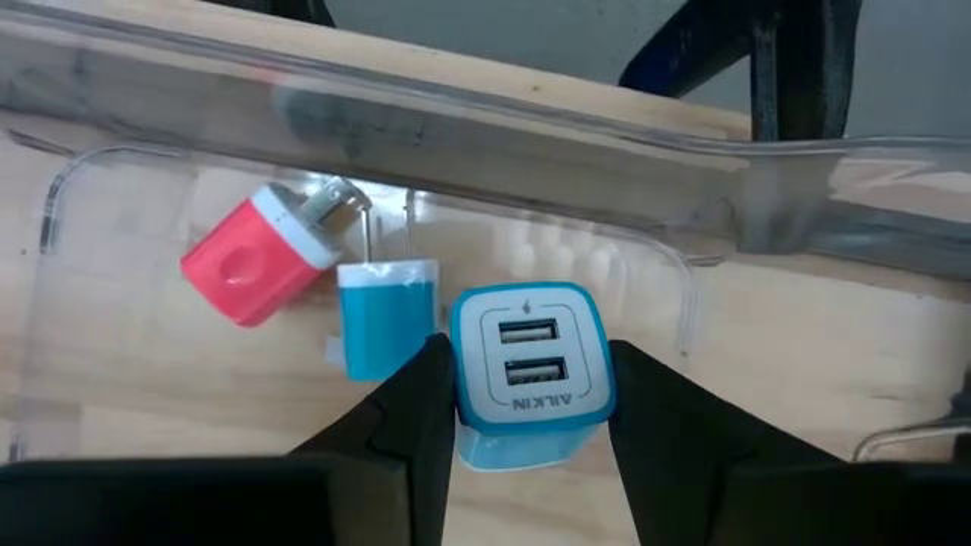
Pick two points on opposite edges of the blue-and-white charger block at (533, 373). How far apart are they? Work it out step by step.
True size ≈ 4.0 cm
Opposite edges: (529, 284), (538, 466)
Size in pixels = √((538 - 529)² + (466 - 284)²) = 182 px
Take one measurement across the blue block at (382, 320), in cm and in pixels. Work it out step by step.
True size ≈ 2.8 cm
Opposite edges: (340, 323), (436, 318)
Size in pixels = √((436 - 340)² + (323 - 318)²) = 96 px
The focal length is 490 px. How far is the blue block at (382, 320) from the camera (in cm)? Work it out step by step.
Distance = focal length · true size / size in pixels = 490 · 2.8 / 96 = 14.3 cm
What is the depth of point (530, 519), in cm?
18.2
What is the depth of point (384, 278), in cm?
14.0
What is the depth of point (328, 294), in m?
0.172
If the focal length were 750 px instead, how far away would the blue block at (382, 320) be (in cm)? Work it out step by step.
Distance = focal length · true size / size in pixels = 750 · 2.8 / 96 = 21.9 cm
